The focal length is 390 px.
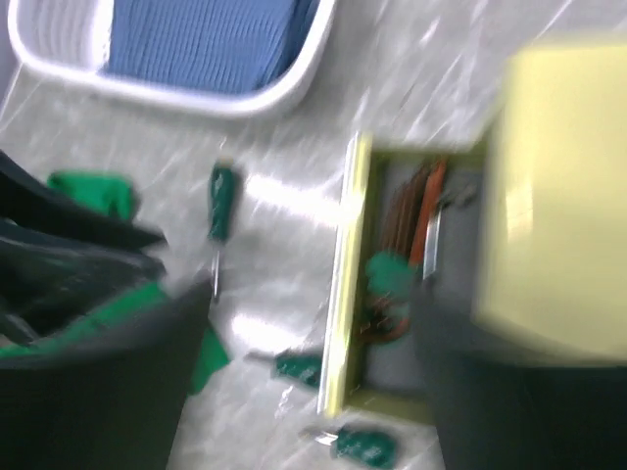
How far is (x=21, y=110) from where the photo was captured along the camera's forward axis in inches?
20.11

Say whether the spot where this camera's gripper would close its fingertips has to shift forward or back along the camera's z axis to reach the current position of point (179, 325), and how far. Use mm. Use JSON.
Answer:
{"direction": "back", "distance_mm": 30}

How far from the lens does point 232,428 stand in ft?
1.349

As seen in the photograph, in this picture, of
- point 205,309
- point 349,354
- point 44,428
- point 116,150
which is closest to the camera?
point 44,428

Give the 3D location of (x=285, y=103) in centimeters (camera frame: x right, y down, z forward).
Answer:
(-3.6, -13.1, 38.7)

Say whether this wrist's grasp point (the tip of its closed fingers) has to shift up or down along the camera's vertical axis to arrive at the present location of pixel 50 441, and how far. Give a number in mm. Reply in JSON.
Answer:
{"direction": "down", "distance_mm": 18}

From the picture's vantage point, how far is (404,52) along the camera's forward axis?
403 mm

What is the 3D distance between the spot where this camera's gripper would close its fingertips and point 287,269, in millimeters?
265

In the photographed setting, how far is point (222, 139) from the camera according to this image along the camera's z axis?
17.36 inches

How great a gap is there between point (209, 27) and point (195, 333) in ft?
1.214

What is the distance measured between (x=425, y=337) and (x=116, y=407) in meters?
0.090

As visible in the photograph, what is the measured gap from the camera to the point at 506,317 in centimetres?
19.3

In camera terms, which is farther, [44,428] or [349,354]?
[349,354]

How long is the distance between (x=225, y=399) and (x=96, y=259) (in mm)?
251

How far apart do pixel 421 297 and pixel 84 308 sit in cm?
20.9

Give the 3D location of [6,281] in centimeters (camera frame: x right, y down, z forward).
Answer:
(-17.3, 2.7, 20.9)

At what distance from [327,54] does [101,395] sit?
0.416 metres

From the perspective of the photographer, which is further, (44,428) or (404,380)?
(404,380)

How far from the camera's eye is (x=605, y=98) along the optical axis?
0.615 feet

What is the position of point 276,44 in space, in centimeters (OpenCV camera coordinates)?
(-4.1, -17.5, 35.6)

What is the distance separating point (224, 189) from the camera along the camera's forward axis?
410 mm

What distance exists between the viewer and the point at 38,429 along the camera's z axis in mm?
63

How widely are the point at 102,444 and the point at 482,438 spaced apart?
0.263 ft

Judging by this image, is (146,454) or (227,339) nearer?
(146,454)

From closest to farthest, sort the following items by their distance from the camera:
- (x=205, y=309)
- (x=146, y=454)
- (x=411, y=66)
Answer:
(x=146, y=454)
(x=205, y=309)
(x=411, y=66)

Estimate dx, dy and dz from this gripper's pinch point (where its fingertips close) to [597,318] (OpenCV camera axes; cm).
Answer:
(13.5, 2.2, 3.0)

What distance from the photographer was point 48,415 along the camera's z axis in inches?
2.50
